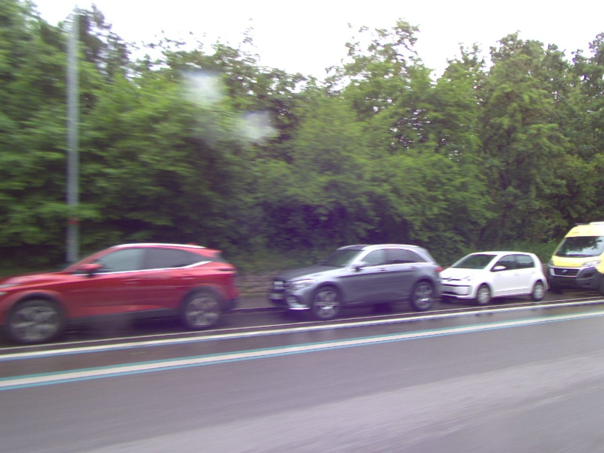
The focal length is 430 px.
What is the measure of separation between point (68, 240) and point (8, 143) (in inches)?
99.2

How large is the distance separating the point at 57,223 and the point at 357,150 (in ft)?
28.8

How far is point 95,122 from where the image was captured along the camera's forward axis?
11.8 metres

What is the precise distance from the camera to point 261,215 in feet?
52.3

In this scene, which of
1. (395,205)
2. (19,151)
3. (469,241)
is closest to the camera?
(19,151)

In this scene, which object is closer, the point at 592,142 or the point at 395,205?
the point at 395,205

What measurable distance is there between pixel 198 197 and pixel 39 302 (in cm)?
536

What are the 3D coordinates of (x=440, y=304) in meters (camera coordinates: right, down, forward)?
(3.61, 1.94, 10.77)

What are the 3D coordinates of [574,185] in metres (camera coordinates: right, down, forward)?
(13.63, -1.98, 20.52)

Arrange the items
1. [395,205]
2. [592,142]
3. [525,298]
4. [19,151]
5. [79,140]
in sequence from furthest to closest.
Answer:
[592,142] > [395,205] > [525,298] > [79,140] > [19,151]

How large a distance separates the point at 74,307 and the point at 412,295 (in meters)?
7.30

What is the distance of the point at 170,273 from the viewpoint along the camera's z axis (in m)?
8.08

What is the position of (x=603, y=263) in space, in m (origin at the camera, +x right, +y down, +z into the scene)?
(10.36, 1.22, 13.91)

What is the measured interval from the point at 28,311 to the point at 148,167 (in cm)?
441

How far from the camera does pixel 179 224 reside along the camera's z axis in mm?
11644

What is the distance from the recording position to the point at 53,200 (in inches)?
402

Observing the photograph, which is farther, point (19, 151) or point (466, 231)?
point (466, 231)

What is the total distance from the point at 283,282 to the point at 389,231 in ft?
26.3

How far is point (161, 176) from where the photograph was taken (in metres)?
11.5

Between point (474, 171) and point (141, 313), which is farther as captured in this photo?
point (474, 171)

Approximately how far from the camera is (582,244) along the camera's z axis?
15.8 meters

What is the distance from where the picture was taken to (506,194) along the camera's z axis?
57.6ft

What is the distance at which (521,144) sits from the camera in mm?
16800
